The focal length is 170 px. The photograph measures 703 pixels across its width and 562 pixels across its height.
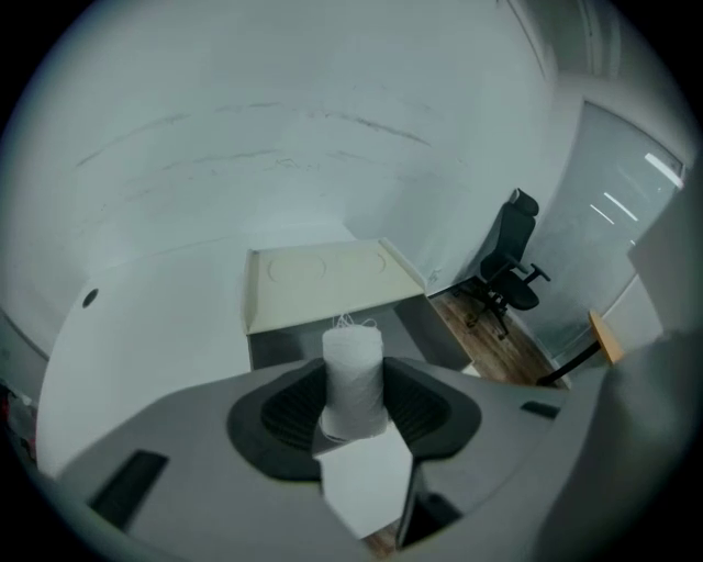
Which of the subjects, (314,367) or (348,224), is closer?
(314,367)

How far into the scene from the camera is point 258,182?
0.32 metres

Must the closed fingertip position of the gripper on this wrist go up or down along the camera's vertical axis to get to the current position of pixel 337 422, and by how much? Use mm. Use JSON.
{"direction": "down", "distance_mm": 33}

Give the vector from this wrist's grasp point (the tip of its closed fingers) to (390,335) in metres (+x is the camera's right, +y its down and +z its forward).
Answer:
(0.048, 0.032, 0.137)

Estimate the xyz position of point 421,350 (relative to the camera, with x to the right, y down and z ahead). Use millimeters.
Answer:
(102, 106, 230)

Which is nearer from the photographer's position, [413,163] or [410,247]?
[413,163]

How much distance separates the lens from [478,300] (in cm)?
160.9

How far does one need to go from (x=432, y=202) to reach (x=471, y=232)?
671 mm

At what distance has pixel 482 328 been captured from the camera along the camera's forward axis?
4.416 feet

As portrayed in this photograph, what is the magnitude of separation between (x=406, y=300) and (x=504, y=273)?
5.270 ft

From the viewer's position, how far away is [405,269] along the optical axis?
0.26 meters

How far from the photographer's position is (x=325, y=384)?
9.0 centimetres

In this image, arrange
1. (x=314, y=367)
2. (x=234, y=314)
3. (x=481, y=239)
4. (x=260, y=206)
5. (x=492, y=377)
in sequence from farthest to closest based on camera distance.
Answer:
(x=481, y=239), (x=492, y=377), (x=260, y=206), (x=234, y=314), (x=314, y=367)

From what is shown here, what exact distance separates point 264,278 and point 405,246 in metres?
0.70

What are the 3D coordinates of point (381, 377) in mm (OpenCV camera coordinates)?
(17, 59, 92)

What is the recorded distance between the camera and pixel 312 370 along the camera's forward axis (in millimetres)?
77

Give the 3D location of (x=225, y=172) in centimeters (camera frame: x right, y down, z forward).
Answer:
(-28.4, -23.9, 27.1)

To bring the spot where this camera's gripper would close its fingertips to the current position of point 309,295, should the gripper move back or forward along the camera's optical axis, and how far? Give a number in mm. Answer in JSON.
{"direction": "forward", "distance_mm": 89}

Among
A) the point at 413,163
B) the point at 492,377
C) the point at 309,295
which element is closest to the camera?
the point at 309,295

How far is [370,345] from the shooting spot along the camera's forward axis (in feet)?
0.31

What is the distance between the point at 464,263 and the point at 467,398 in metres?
1.72

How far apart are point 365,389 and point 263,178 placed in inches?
17.49

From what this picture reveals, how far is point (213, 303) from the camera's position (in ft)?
0.76

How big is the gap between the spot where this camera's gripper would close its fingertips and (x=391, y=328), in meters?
0.16

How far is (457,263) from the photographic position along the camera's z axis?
1.32 m

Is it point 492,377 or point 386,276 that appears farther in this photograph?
point 492,377

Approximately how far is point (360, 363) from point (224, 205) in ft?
1.46
